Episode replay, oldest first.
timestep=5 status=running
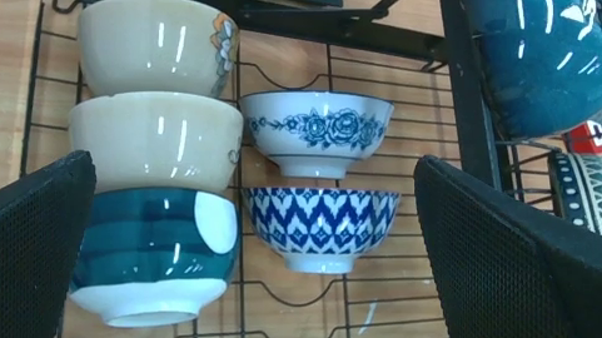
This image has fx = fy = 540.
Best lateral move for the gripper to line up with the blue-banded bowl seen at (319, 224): right.
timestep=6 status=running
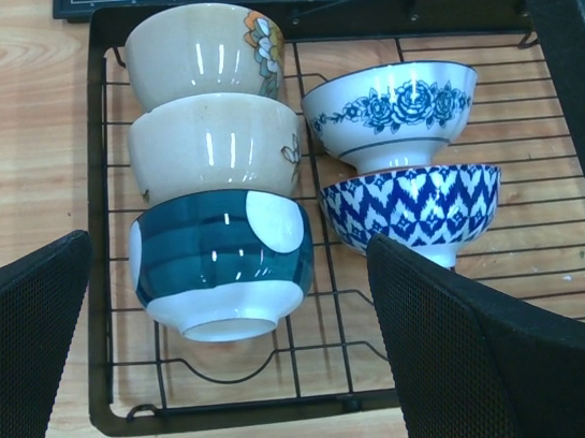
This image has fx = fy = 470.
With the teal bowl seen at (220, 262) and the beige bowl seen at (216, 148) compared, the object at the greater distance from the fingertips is the beige bowl.
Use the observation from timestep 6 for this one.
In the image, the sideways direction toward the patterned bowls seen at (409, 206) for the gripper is right.
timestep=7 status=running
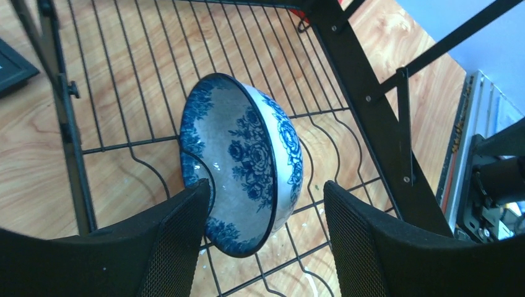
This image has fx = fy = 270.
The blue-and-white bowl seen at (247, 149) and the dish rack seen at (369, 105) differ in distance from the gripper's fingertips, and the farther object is the dish rack.
